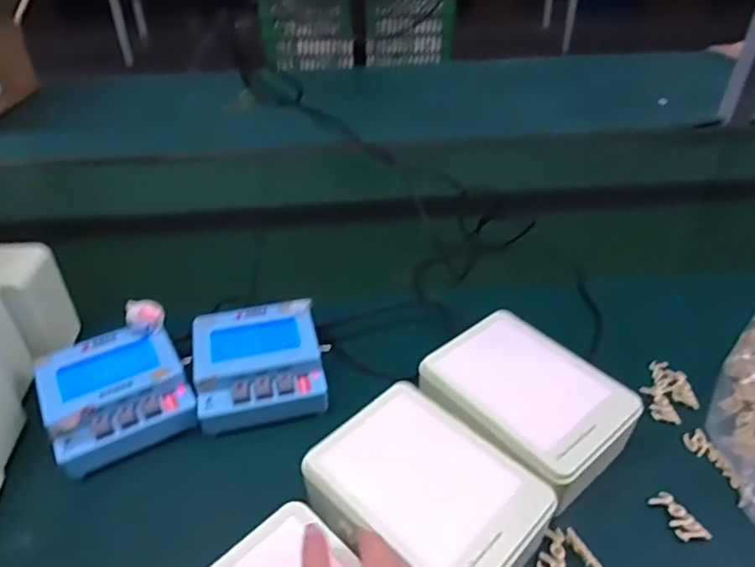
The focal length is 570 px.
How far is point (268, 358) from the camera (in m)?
0.455
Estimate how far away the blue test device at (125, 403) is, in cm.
45.1
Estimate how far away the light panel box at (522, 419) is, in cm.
43.5
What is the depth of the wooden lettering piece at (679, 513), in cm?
39.3
